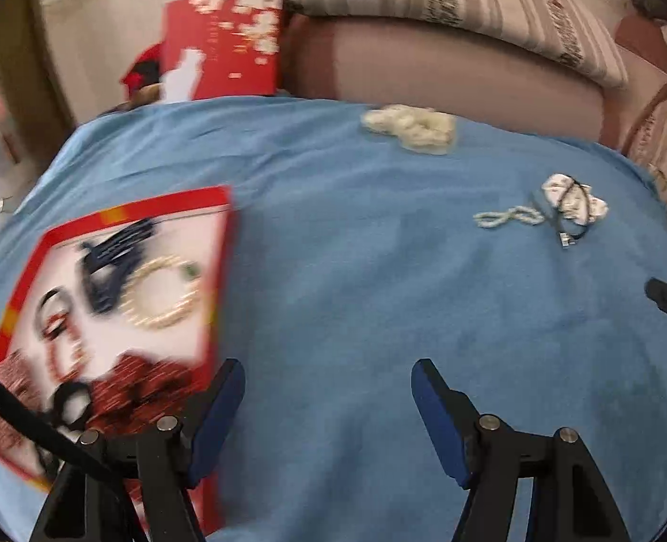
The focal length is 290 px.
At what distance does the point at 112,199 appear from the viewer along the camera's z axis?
0.291 metres

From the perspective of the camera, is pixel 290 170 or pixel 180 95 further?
pixel 180 95

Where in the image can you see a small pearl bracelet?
(505, 217)

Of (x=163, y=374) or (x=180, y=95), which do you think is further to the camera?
(x=180, y=95)

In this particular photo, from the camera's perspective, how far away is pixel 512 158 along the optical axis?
0.344 meters

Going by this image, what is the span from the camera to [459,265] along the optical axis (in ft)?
0.725

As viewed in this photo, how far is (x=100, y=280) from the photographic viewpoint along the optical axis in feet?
0.596

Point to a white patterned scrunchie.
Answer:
(575, 200)

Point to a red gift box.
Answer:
(222, 41)

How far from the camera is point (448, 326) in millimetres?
188

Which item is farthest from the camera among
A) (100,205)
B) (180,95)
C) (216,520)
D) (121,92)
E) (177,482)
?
(121,92)

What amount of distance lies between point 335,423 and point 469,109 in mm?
560

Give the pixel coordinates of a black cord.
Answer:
[569,231]

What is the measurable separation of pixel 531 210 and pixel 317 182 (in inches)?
8.91

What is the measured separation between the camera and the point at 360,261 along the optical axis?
8.67 inches

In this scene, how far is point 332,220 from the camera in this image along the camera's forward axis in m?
0.247

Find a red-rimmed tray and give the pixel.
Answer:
(207,286)

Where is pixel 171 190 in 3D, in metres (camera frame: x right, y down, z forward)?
(-0.184, -0.094, 0.287)

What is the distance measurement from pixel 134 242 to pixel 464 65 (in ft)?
1.882

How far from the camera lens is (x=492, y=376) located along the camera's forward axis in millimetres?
163

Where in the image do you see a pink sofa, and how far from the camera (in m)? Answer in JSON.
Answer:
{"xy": [451, 74], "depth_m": 0.413}

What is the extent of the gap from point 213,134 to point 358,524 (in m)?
0.464

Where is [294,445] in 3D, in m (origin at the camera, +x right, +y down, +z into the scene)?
(-0.022, 0.096, 0.140)
